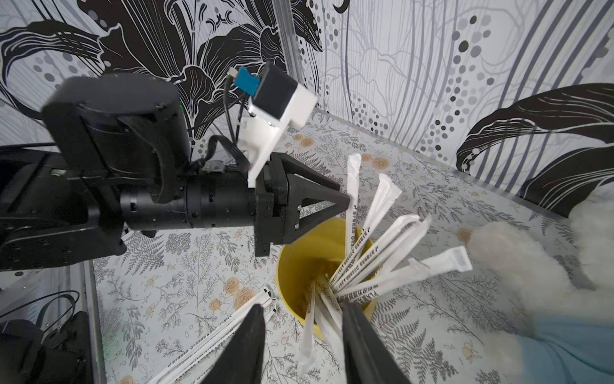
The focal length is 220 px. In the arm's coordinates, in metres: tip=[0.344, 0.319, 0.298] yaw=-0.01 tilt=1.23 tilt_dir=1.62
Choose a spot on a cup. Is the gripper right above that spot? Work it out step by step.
Cup: at (314, 255)
Where the gripper would land: (339, 380)
Error right in the image: about -0.018 m
Error up in the image: about 0.127 m
Image right, in the arm's axes = (cos(yaw), sin(yaw)) = (cos(-0.01), sin(-0.01)) = (1.000, -0.010)
Image up, in the arm's axes = (-sin(yaw), cos(yaw)) = (0.010, 1.000)
Move = error right * image right + error up * image up = -0.018 * (1.000, -0.010) + 0.127 * (0.010, 1.000) = (-0.017, 0.127) m
Target = tip + move = (0.344, 0.319) + (-0.017, 0.127) = (0.327, 0.446) m
Length of the move = sqrt((-0.017)^2 + 0.127^2) = 0.128 m
Lined up (within 0.02 m)? 0.128 >= 0.02, so no
